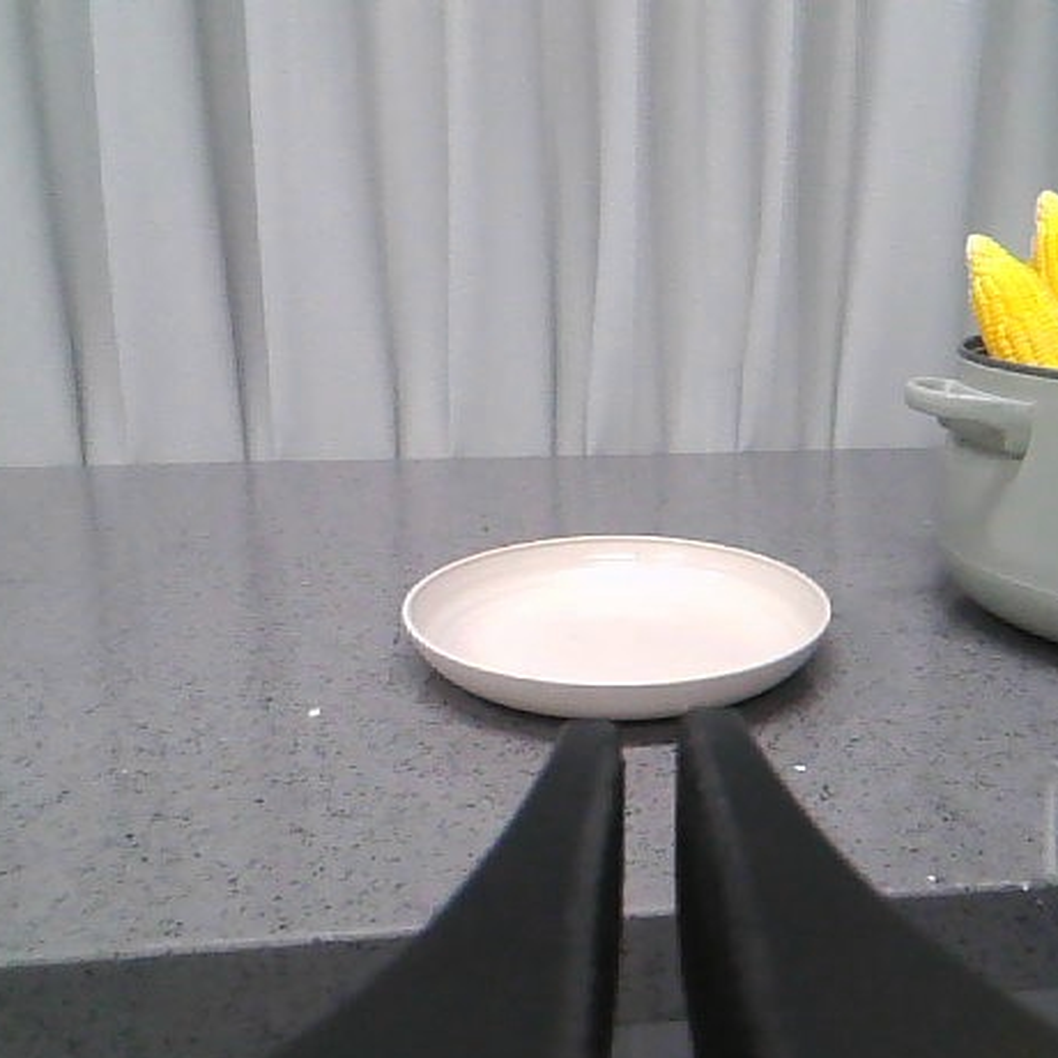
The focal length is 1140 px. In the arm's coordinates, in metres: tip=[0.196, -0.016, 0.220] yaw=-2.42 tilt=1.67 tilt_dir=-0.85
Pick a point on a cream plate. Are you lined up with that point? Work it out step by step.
Cream plate: at (617, 624)
Where the gripper would land, going straight down: below the picture
Error right in the picture ≈ -0.003 m
Error up in the picture ≈ 0.419 m
Picture right, in the arm's axes = (cos(yaw), sin(yaw)) = (cos(-2.42), sin(-2.42)) = (-0.751, -0.661)
Picture up, in the arm's axes = (-sin(yaw), cos(yaw)) = (0.661, -0.751)
Move = error right × picture right + error up × picture up = -0.003 × (-0.751, -0.661) + 0.419 × (0.661, -0.751) = (0.279, -0.313) m
New position = tip + move = (0.196, -0.016) + (0.279, -0.313) = (0.475, -0.329) m
Length of the move = √(0.279² + (-0.313)²) = 0.419 m
Lined up (within 0.02 m)? 0.419 ≥ 0.02, so no
